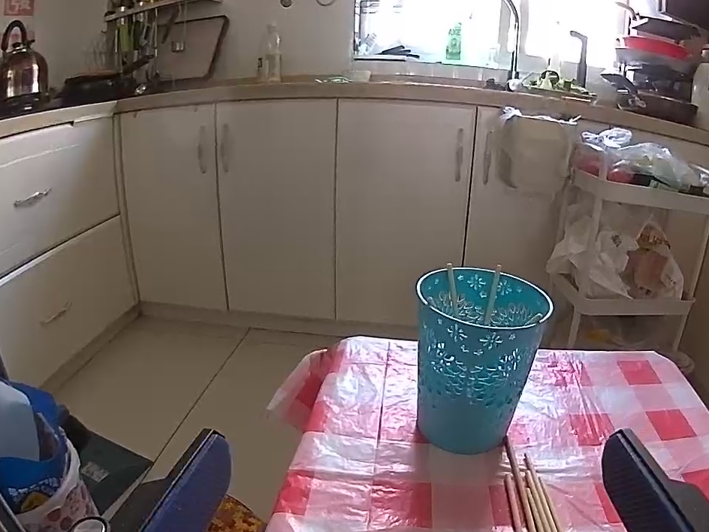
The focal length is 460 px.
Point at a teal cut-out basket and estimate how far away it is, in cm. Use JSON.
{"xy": [473, 366], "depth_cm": 39.8}
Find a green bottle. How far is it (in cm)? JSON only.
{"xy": [456, 30], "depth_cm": 151.1}
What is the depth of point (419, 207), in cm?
125.0
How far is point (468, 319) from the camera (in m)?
0.508
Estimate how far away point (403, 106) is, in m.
1.135
